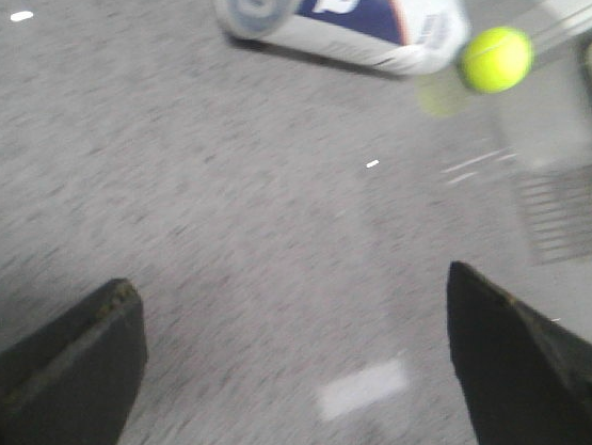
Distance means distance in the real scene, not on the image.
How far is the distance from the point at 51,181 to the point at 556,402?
20.6 centimetres

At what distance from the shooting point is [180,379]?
0.236 meters

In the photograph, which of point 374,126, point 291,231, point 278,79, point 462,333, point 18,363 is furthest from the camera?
point 374,126

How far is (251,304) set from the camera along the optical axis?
275 millimetres

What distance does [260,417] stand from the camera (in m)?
0.259

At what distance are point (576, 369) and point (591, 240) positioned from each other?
710 millimetres

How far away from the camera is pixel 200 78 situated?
297 millimetres

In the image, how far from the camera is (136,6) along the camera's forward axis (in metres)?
0.281

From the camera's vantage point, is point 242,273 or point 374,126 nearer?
point 242,273

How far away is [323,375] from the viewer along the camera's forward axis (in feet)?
0.971

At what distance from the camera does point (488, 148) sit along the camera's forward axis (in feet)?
1.805

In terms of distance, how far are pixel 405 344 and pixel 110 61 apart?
0.250 metres

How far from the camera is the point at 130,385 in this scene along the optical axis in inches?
4.07

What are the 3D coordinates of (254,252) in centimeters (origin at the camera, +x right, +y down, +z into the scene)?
(-2.3, 1.6, 28.7)

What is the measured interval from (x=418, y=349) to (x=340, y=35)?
0.215 meters

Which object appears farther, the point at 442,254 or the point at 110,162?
the point at 442,254

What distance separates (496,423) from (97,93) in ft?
0.737

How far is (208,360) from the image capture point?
0.248 meters

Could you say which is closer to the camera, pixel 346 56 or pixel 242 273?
pixel 242 273

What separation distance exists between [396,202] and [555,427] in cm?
32.7

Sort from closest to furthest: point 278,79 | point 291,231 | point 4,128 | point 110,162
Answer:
1. point 4,128
2. point 110,162
3. point 291,231
4. point 278,79

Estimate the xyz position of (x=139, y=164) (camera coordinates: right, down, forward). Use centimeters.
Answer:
(-7.6, -2.8, 25.3)

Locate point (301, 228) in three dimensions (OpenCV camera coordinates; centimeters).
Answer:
(0.3, 0.4, 31.7)
